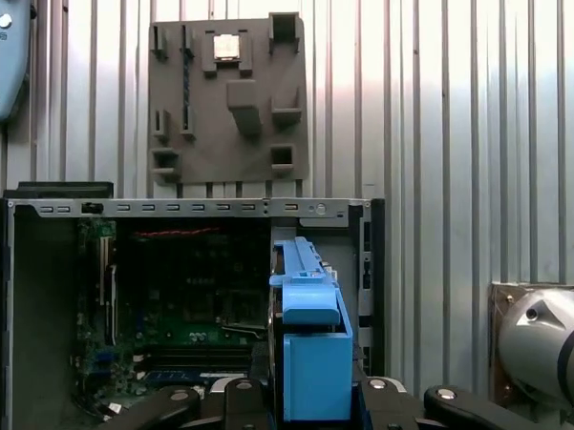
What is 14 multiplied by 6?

84

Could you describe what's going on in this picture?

A gripper reaches toward a blue plastic part in an open computer case, which sits on a ribbed metallic surface near a grey moulded tray.

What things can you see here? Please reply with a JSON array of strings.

["open computer case", "green circuit board", "blue plastic part", "grey moulded tray", "black gripper fingers", "rounded silver metal object", "ribbed metallic surface"]

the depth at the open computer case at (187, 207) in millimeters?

331 mm

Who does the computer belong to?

Can't tell from the photo.

